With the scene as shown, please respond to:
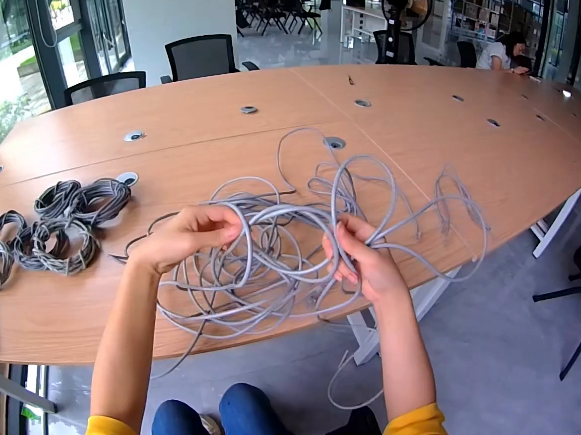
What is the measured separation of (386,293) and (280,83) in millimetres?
1099

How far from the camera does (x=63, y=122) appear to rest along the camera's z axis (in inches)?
38.13

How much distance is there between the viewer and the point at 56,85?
1.58 metres

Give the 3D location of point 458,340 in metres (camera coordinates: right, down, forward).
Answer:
(0.747, 0.545, 1.114)

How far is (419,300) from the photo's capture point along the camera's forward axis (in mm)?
778

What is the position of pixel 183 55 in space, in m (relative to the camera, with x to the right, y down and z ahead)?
(-0.669, -1.053, 1.691)

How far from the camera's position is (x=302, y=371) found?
1.05m

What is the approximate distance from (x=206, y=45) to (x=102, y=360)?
1.99 m

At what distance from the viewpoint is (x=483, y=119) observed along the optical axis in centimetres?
118.4

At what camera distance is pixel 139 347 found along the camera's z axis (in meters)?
0.29

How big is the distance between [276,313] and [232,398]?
32.1 centimetres

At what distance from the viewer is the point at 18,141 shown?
2.805 feet

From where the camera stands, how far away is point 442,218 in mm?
642

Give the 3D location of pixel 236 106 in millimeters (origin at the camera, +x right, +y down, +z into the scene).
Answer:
(-190, -402, 1039)

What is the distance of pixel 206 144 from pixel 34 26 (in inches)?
75.54

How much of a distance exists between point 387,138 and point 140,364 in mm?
900

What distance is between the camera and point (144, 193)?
674 mm

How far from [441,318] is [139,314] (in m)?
1.35
